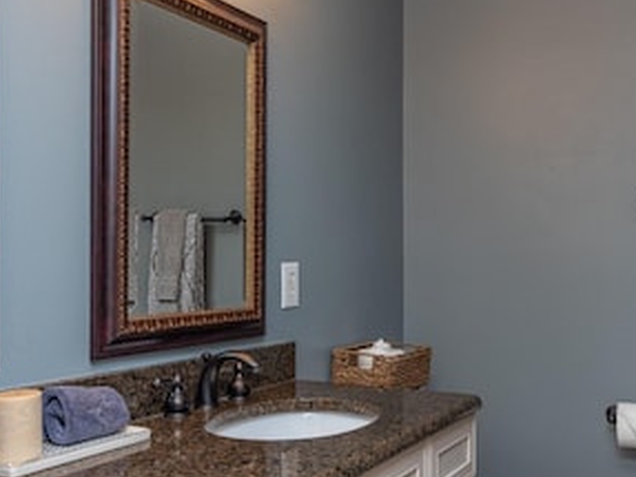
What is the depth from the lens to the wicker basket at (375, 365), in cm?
217.6
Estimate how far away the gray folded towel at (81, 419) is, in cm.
121.3
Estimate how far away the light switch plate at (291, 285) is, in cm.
205.6
